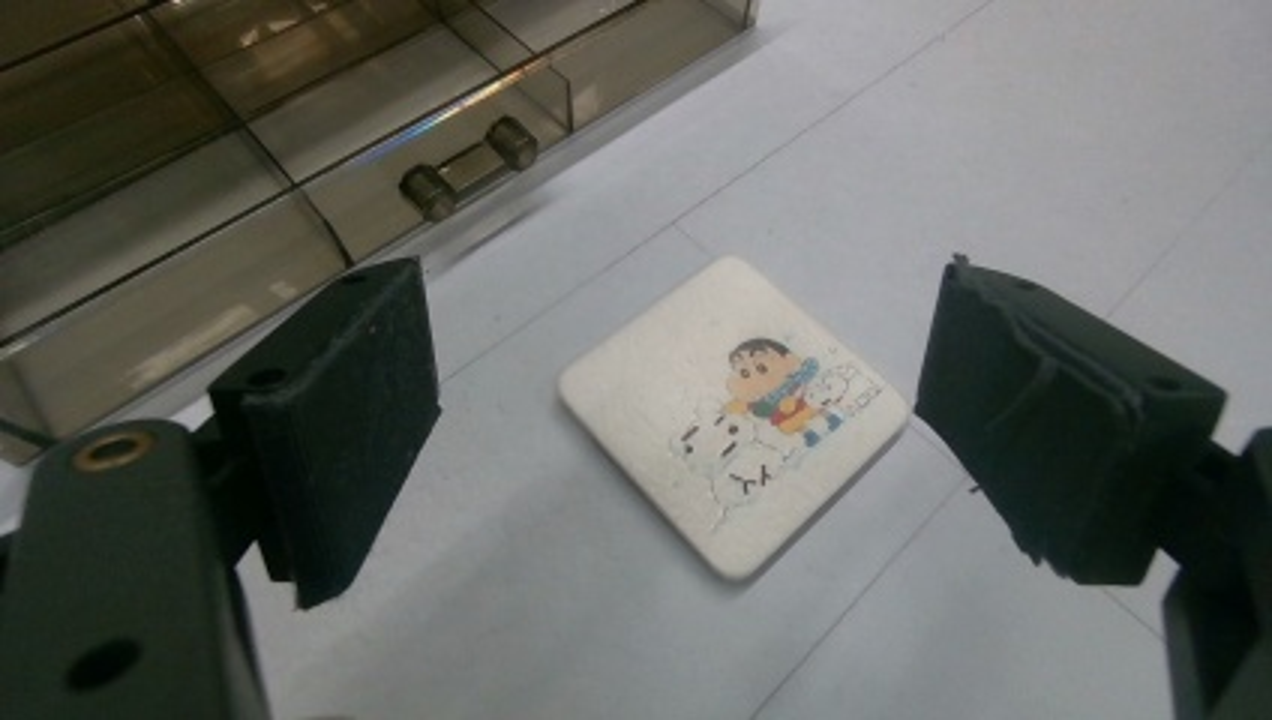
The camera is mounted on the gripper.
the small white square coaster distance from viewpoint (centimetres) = 14.2
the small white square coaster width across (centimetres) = 5.7
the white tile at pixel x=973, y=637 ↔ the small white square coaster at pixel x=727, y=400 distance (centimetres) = 6.5
